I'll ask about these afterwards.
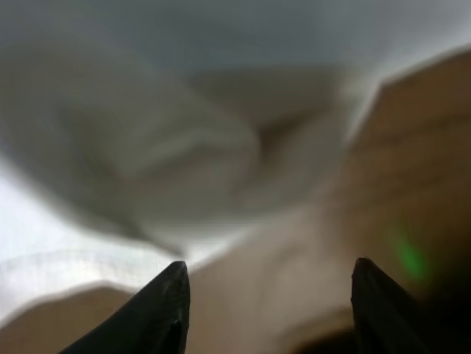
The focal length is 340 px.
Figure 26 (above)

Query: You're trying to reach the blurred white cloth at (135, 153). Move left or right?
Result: left
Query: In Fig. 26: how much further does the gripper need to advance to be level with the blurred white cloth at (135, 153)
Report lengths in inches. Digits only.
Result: 0.7
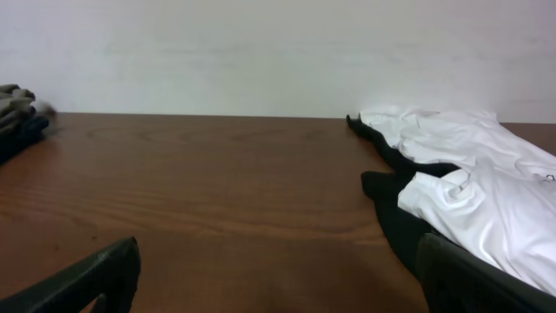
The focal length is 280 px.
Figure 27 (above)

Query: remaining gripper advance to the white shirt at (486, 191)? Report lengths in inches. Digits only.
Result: 8.0
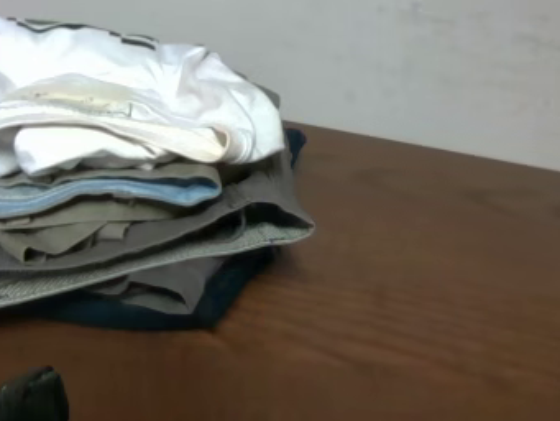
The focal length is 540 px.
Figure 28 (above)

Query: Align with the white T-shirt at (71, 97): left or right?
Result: left
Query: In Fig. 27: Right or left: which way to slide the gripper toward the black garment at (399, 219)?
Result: right
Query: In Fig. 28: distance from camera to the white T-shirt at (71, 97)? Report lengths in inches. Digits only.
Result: 12.3
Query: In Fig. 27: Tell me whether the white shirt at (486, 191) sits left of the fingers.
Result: Nope
